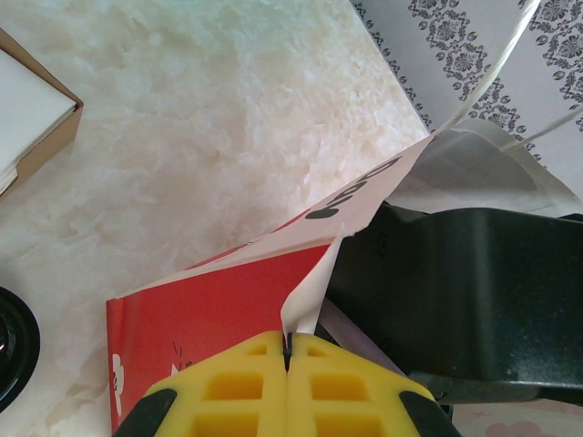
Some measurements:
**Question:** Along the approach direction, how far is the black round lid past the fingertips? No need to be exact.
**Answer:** Around 4 in.

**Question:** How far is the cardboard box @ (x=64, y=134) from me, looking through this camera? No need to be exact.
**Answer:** Around 10 in.

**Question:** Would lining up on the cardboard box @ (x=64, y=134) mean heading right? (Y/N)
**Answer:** N.

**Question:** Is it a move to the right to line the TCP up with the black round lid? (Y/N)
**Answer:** N.

